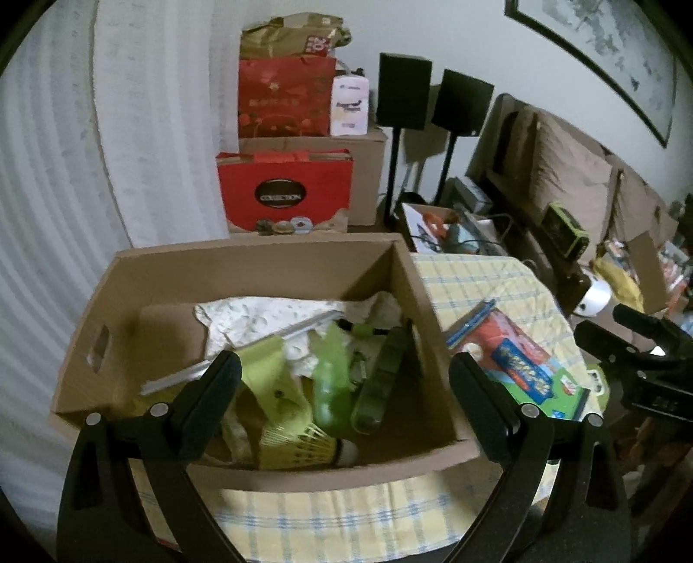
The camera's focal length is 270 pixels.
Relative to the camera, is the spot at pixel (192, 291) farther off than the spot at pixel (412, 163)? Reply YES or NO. NO.
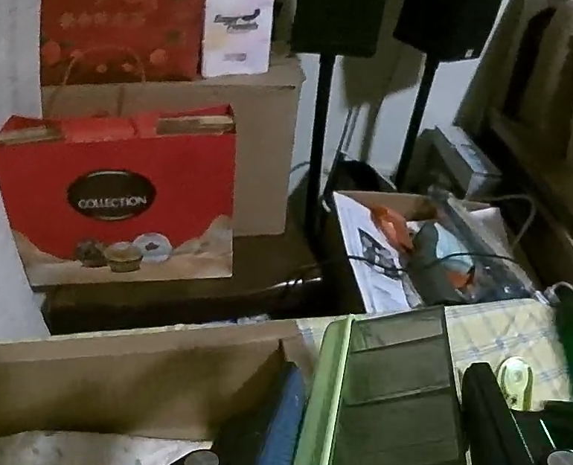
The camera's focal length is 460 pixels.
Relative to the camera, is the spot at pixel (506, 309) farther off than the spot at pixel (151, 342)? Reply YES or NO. YES.
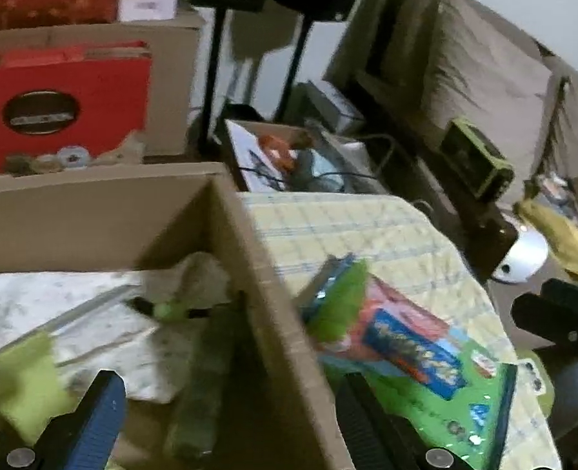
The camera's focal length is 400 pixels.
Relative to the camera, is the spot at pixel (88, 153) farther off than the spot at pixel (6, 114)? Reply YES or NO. YES.
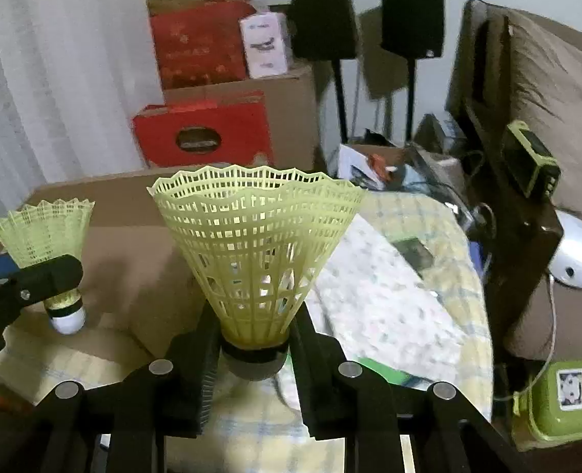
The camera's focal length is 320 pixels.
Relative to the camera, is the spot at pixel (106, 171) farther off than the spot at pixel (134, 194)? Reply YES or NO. YES.
